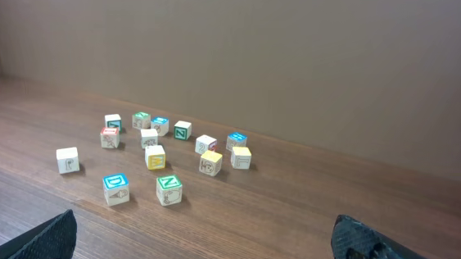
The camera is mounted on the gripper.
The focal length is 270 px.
- What is the lateral distance, with direction, from the gripper tips to the aeroplane cube seen at (155,153) in cm?
- Left: 8.6 centimeters
- How far from the camera would you say the pale block seen at (169,187) is in cm?
- 37.3 centimeters
- Give the along-axis distance from the fingertip plane to the pale numbered cube seen at (65,154). (in cm)
- 29.7 centimeters
- How far must the end effector move forward until its tips are level with the aeroplane cube seen at (155,153) in cm?
- 32.1 centimeters
